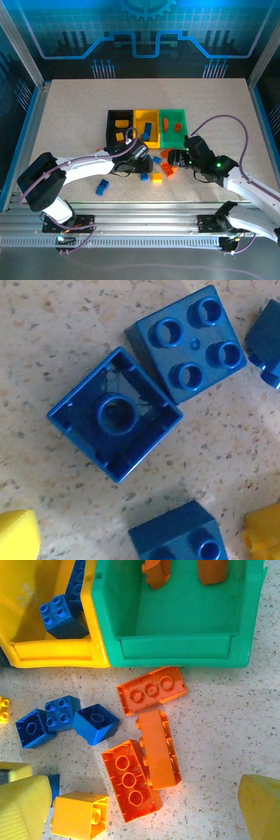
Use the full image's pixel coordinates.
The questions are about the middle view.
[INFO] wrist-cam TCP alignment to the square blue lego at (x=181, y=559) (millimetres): 7 to the right, 29 down
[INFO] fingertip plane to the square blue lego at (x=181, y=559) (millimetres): 12
